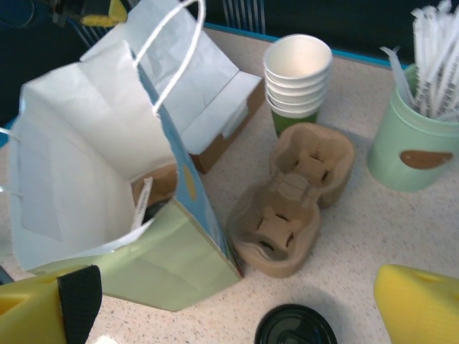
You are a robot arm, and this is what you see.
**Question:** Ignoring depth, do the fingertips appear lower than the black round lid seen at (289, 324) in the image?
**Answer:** No.

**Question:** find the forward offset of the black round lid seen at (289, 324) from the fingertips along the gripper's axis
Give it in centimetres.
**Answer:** The black round lid seen at (289, 324) is 14.6 centimetres ahead.

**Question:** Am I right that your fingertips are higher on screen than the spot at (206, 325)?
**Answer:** Yes.

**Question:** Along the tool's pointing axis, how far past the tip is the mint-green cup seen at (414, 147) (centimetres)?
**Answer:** That'd be 26.0 centimetres.

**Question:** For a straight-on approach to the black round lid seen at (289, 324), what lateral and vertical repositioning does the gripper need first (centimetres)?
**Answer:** Move 6.6 centimetres right and 22.7 centimetres down to align with the black round lid seen at (289, 324).

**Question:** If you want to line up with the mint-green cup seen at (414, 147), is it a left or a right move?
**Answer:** Right, no doubt.

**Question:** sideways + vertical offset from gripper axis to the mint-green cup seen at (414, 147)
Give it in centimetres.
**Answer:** To line the gripper up with the mint-green cup seen at (414, 147) in its own frame, it should move 22.8 centimetres right and 5.1 centimetres down.

